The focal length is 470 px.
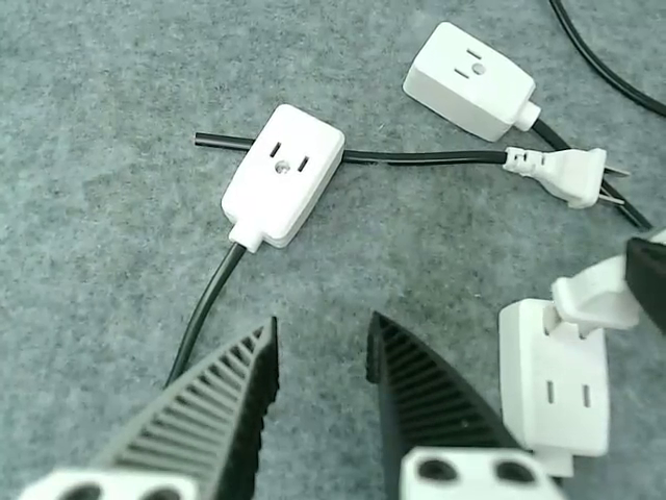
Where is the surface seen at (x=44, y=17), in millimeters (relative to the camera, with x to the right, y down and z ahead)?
(-106, -87, 179)

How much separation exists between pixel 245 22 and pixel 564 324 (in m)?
0.16

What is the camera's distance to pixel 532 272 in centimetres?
17.0

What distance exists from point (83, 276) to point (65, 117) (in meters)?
0.06

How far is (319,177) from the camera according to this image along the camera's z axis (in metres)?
0.15

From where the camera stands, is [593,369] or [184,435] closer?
[184,435]

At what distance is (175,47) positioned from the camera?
0.590 feet

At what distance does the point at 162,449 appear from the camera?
0.264 feet

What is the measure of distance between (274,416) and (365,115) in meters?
0.11

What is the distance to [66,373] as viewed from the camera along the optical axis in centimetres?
15.4

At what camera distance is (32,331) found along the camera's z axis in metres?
0.16

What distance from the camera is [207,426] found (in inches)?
3.39

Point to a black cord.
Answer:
[229,142]

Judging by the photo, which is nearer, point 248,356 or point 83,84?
point 248,356

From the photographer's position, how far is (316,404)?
0.514 ft

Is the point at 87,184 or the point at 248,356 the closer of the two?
the point at 248,356

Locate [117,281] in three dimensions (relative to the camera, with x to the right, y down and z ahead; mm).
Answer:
(-70, 12, 161)

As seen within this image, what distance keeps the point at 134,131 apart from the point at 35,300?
0.220 feet
